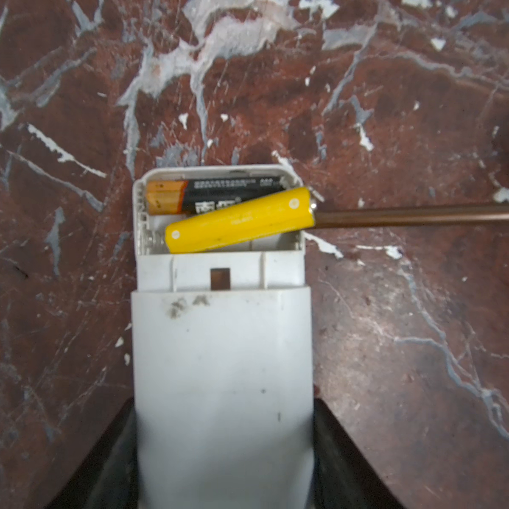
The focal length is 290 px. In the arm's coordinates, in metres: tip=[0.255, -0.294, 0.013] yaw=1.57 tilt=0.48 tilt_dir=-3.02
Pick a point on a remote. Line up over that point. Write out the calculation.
Remote: pixel (221, 352)
Going straight down, the gripper lands at: (227, 418)
Offset right in the picture: about -0.001 m
Offset up in the picture: about 0.024 m
Picture right, in the arm's axes = (cos(yaw), sin(yaw)) = (cos(1.57), sin(1.57)) = (0.001, 1.000)
Picture up, in the arm's axes = (-sin(yaw), cos(yaw)) = (-1.000, 0.001)
Move = offset right * picture right + offset up * picture up = -0.001 * (0.001, 1.000) + 0.024 * (-1.000, 0.001) = (-0.024, -0.001) m
Target = tip + move = (0.255, -0.294) + (-0.024, -0.001) = (0.231, -0.295) m
Length of the move = sqrt((-0.024)^2 + (-0.001)^2) = 0.024 m
Already lined up (within 0.02 m)? 0.024 >= 0.02, so no
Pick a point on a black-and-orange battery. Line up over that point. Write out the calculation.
Black-and-orange battery: pixel (221, 194)
Going straight down, the gripper lands at: (227, 418)
Offset right in the picture: about -0.001 m
Offset up in the picture: about 0.067 m
Picture right, in the arm's axes = (cos(yaw), sin(yaw)) = (cos(1.57), sin(1.57)) = (0.001, 1.000)
Picture up, in the arm's axes = (-sin(yaw), cos(yaw)) = (-1.000, 0.001)
Move = offset right * picture right + offset up * picture up = -0.001 * (0.001, 1.000) + 0.067 * (-1.000, 0.001) = (-0.067, -0.001) m
Target = tip + move = (0.255, -0.294) + (-0.067, -0.001) = (0.188, -0.295) m
Length of the move = sqrt((-0.067)^2 + (-0.001)^2) = 0.067 m
Already lined up (within 0.02 m)? 0.067 >= 0.02, so no
